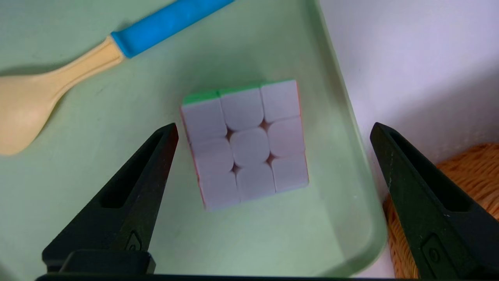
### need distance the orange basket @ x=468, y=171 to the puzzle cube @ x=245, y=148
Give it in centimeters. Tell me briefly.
The orange basket @ x=468, y=171 and the puzzle cube @ x=245, y=148 are 19.9 centimeters apart.

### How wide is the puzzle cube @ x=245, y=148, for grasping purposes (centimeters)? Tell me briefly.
In reality, the puzzle cube @ x=245, y=148 is 5.4 centimeters wide.

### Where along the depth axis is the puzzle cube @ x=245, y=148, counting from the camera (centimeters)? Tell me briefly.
Looking through the camera, the puzzle cube @ x=245, y=148 is about 12.0 centimeters away.

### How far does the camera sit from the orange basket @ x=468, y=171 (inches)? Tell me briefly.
The orange basket @ x=468, y=171 appears at a camera distance of 8.0 inches.

